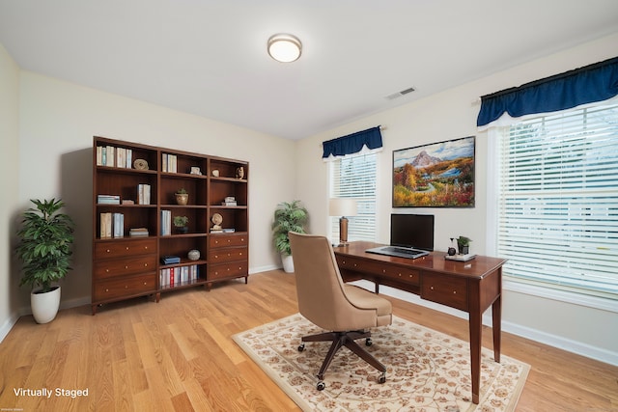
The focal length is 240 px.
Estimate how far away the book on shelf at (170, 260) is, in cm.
327.7
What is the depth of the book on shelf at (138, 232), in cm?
300.8
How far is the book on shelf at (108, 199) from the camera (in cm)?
278.8
